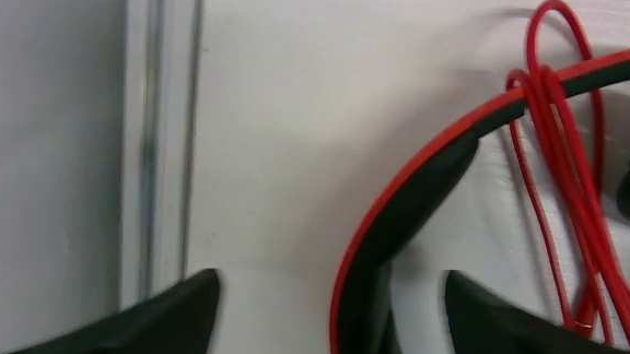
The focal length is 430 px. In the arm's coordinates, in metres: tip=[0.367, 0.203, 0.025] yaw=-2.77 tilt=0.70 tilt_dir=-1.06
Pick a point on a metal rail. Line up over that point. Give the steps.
Metal rail: at (158, 128)
Where the gripper would land: (339, 260)
Error right in the picture ≈ -0.078 m
Error up in the picture ≈ 0.054 m
Picture right, in the arm's axes = (cos(yaw), sin(yaw)) = (cos(-2.77), sin(-2.77)) = (-0.932, -0.363)
Picture up, in the arm's axes = (-sin(yaw), cos(yaw)) = (0.363, -0.932)
Move = error right * picture right + error up * picture up = -0.078 * (-0.932, -0.363) + 0.054 * (0.363, -0.932) = (0.092, -0.022) m
Goal = tip + move = (0.367, 0.203) + (0.092, -0.022) = (0.459, 0.181) m
Distance to move = sqrt(0.092^2 + (-0.022)^2) = 0.095 m
Lined up before the move (within 0.02 m)? 0.095 >= 0.02, so no
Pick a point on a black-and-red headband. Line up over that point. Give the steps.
Black-and-red headband: at (371, 323)
Where the gripper would land: (339, 260)
Error right in the picture ≈ 0.015 m
Error up in the picture ≈ -0.013 m
Picture right, in the arm's axes = (cos(yaw), sin(yaw)) = (cos(-2.77), sin(-2.77)) = (-0.932, -0.363)
Picture up, in the arm's axes = (-sin(yaw), cos(yaw)) = (0.363, -0.932)
Move = error right * picture right + error up * picture up = 0.015 * (-0.932, -0.363) + (-0.013) * (0.363, -0.932) = (-0.019, 0.007) m
Goal = tip + move = (0.367, 0.203) + (-0.019, 0.007) = (0.348, 0.210) m
Distance to move = sqrt((-0.019)^2 + 0.007^2) = 0.02025 m
Lined up before the move (within 0.02 m)? 0.02025 >= 0.02, so no
